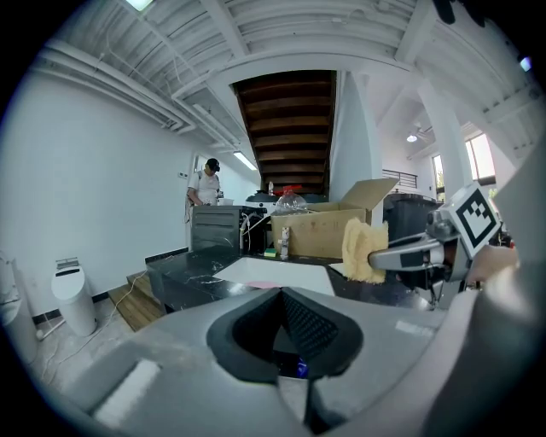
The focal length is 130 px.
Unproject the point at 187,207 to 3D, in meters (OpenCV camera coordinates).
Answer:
(-1.703, -0.252, 2.197)

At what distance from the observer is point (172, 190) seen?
6.256 ft

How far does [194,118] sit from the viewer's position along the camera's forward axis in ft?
5.294

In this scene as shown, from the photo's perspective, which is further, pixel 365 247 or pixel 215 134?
pixel 215 134

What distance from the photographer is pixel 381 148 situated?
75.0 cm

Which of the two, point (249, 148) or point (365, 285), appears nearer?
point (365, 285)

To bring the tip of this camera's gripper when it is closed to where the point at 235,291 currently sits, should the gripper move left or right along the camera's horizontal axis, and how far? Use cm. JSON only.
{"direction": "left", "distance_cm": 12.9}

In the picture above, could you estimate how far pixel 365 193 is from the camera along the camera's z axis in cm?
74.5

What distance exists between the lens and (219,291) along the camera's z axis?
13.36 inches

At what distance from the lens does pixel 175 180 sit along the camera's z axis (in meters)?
1.936

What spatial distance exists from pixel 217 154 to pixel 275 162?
178.3 centimetres

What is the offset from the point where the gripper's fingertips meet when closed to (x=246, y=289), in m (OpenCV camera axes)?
(-0.096, 0.160, 0.256)

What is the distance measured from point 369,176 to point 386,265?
97.3 centimetres

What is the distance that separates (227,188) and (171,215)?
6.092 feet

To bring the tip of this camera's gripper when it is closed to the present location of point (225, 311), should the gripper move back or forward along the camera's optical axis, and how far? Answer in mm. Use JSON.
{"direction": "back", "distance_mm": 49}

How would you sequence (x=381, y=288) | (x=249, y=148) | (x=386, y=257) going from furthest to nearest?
(x=249, y=148), (x=381, y=288), (x=386, y=257)

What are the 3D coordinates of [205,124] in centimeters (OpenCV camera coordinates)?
(-118.6, -163.5, 171.0)

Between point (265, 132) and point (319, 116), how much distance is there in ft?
2.730

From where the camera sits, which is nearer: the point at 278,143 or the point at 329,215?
the point at 329,215

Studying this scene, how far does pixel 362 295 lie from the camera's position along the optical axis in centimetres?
31.1

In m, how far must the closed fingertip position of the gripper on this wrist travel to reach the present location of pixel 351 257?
0.117

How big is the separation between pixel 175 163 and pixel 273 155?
1.798m

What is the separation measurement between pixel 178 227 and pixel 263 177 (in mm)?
1913

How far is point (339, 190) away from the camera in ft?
5.719

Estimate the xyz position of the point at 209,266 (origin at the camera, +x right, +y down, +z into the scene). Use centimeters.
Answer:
(-28.1, 19.6, 49.7)

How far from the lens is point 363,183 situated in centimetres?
86.8

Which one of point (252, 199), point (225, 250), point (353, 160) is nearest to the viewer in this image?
point (225, 250)
